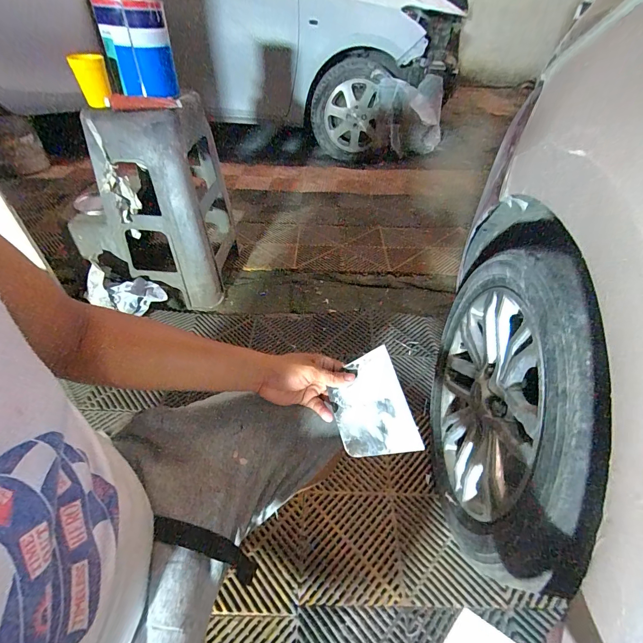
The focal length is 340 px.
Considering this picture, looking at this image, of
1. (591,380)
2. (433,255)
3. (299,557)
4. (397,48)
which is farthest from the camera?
(397,48)

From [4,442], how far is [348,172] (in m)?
2.095

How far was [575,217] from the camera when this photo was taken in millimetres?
388

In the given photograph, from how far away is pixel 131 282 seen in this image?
107.2 cm

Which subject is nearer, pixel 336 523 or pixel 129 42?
pixel 336 523

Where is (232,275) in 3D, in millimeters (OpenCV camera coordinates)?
(-360, -187, 1389)

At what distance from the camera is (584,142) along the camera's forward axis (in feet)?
1.290

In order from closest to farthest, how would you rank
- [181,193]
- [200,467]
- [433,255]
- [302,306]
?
1. [200,467]
2. [181,193]
3. [302,306]
4. [433,255]

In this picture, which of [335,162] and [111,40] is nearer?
[111,40]

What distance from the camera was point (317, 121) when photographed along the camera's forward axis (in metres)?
2.100

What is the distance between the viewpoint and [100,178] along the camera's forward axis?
3.037ft

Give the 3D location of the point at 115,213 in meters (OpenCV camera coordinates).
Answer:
(-0.593, -0.310, 0.986)

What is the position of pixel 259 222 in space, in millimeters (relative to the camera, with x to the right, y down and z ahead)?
(-301, -477, 1657)

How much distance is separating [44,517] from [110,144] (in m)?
0.920

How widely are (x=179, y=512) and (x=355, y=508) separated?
45.5 centimetres

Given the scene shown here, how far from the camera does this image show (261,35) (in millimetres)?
1887

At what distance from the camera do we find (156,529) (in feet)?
1.320

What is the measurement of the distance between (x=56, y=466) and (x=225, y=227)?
1262 millimetres

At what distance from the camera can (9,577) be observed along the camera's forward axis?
221mm

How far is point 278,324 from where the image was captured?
118.1 centimetres

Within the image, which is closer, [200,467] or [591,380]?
[591,380]

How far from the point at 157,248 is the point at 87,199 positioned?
284mm

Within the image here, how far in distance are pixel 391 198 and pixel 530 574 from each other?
175.0 cm
